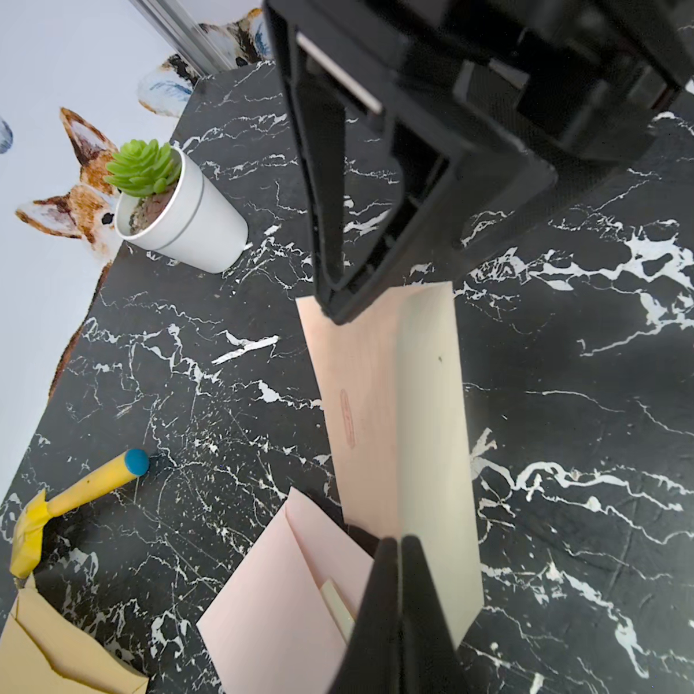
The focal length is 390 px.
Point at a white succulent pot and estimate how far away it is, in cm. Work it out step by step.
Pixel: (200, 232)
Edge pixels: (152, 250), (219, 191)
Size in the image = sqrt((219 - 152)^2 + (250 - 191)^2) = 89 px
Real size ≈ 7.9 cm
Distance from the camera = focal length * real size / size in the image = 390 * 7.9 / 89 = 34.6 cm
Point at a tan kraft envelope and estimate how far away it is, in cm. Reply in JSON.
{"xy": [50, 659], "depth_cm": 33.8}
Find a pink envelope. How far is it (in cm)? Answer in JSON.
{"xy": [270, 632], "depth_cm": 26.4}
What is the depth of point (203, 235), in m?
0.359
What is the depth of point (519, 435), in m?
0.238
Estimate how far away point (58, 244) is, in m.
0.492
